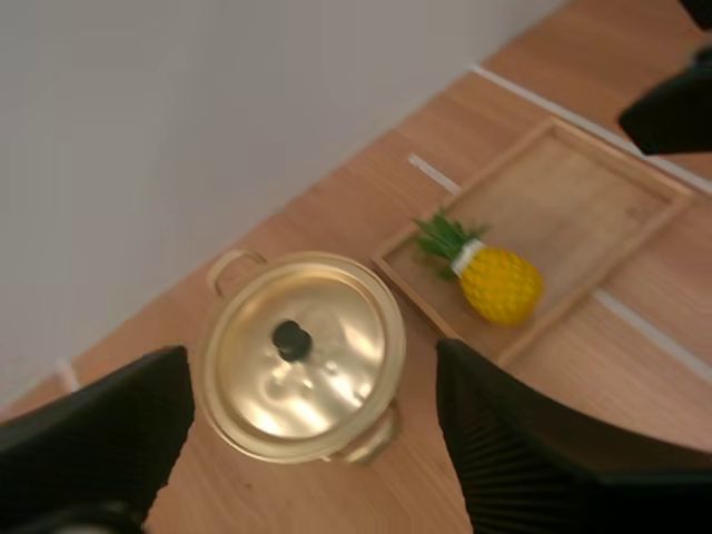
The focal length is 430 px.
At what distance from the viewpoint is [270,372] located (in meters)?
0.334

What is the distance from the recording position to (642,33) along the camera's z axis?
21.37 inches

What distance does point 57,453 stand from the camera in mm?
69

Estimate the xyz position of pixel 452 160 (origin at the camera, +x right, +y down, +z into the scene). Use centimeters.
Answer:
(10.2, -12.2, 50.3)

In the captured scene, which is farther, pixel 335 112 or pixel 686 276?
pixel 335 112

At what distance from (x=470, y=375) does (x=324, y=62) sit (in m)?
0.412

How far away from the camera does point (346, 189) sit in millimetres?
512

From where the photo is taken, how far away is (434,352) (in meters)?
0.393

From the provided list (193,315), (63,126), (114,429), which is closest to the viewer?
(114,429)

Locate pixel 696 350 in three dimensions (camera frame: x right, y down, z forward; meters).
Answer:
(0.270, 0.069, 0.347)

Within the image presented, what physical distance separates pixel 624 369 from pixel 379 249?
236 millimetres

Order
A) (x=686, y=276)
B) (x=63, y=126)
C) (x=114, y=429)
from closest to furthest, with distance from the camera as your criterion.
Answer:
1. (x=114, y=429)
2. (x=63, y=126)
3. (x=686, y=276)

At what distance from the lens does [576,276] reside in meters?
0.393

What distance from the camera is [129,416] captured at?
0.088 metres

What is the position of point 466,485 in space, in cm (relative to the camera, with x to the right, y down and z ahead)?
(2.3, 4.9, 9.6)

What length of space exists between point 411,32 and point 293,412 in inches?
16.22

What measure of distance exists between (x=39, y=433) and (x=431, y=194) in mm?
448

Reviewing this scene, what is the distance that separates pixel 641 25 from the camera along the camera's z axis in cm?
55.2

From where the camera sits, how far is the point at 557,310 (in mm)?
364

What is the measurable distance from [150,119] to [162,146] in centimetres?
2.7

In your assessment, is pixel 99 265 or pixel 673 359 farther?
pixel 99 265

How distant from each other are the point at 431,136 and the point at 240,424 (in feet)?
1.268

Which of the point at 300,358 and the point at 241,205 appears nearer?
the point at 300,358
